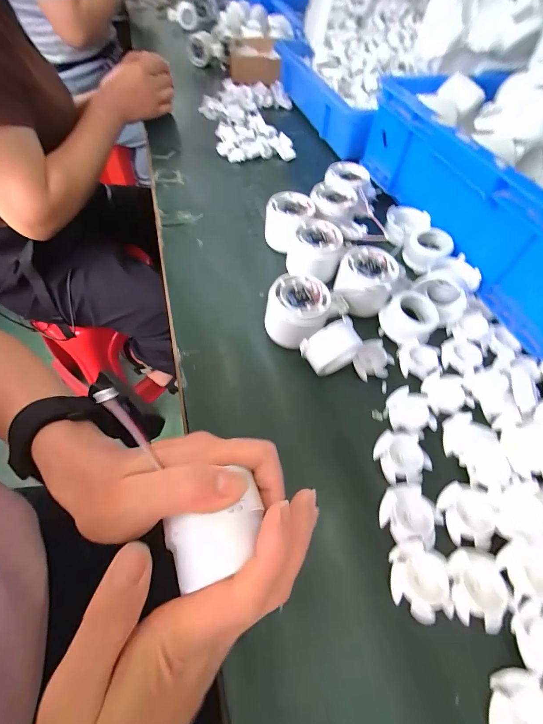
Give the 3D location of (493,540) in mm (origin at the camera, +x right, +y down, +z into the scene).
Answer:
(155, 123, 250)

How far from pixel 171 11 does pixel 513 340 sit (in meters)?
1.270

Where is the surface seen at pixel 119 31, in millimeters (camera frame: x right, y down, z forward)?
(-512, -1116, 1015)

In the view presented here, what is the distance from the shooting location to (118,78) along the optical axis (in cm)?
49.5

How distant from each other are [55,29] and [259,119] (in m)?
0.731

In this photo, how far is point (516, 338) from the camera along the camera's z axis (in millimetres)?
349

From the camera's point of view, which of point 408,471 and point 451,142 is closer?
point 408,471

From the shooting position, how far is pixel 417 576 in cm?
24.0

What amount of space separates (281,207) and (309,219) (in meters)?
0.039

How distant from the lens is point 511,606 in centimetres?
23.3

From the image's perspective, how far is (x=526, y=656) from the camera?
0.710 feet

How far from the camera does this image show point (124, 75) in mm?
492

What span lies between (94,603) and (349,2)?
0.975 meters

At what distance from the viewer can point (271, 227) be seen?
39.5 cm

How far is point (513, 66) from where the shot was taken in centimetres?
46.4

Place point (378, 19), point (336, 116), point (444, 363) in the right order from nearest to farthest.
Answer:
point (444, 363), point (336, 116), point (378, 19)

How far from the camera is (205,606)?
150 mm

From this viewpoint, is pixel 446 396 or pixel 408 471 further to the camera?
pixel 446 396

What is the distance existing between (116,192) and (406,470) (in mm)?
862

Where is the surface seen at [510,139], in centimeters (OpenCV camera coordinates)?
(27.6, -26.2, 38.1)

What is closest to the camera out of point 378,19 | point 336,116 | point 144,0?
point 336,116

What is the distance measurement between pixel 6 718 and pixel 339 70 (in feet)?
2.909

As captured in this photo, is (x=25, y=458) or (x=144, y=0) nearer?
(x=25, y=458)
